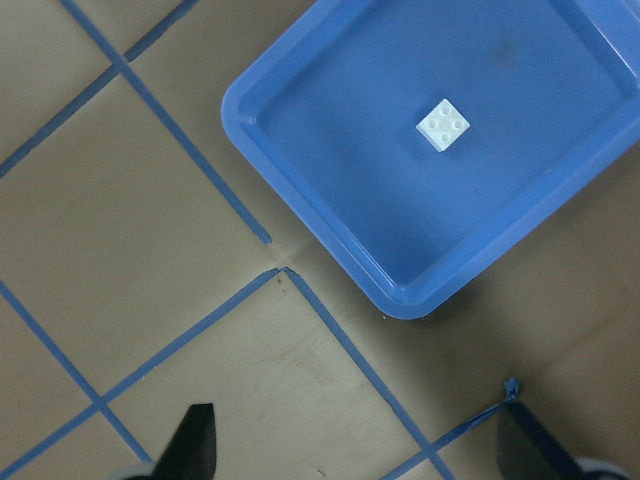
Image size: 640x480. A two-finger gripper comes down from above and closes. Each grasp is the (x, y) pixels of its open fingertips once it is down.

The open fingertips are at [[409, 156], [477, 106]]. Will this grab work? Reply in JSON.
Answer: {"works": true}

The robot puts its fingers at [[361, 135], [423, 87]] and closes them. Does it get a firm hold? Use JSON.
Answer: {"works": false, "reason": "misses"}

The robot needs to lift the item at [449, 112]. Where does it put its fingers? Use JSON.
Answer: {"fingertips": [[418, 148], [463, 105]]}

